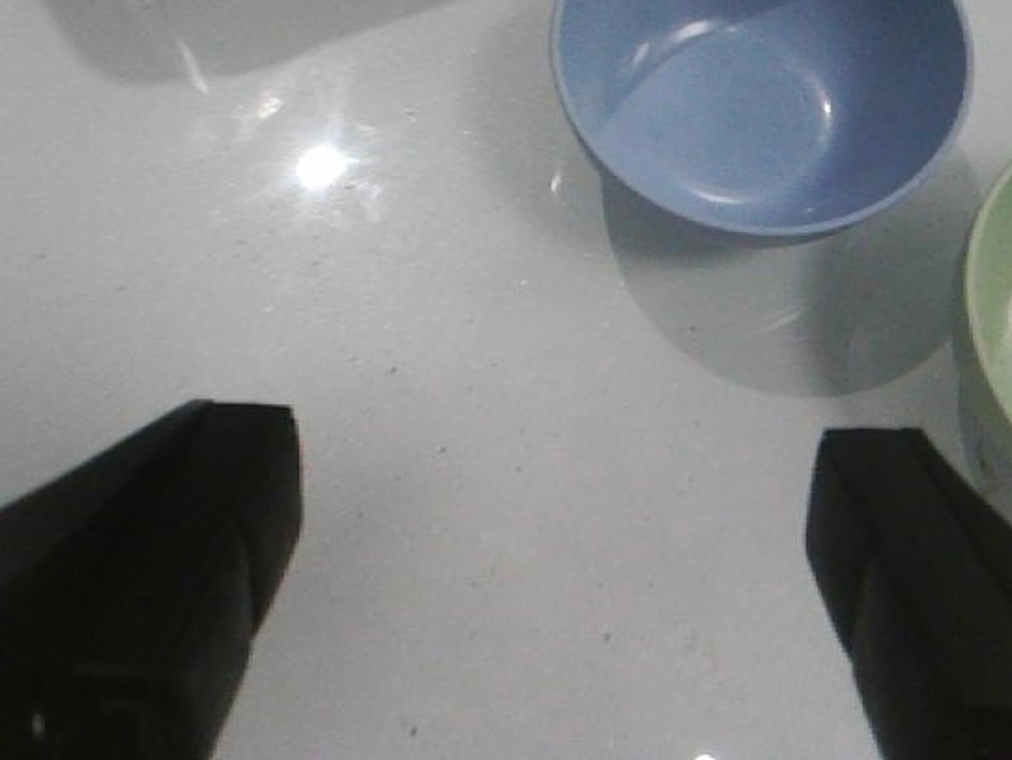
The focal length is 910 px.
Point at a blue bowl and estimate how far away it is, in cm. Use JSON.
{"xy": [762, 53], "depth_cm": 35.6}
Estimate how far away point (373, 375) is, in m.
0.32
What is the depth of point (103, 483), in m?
0.09
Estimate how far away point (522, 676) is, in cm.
28.3
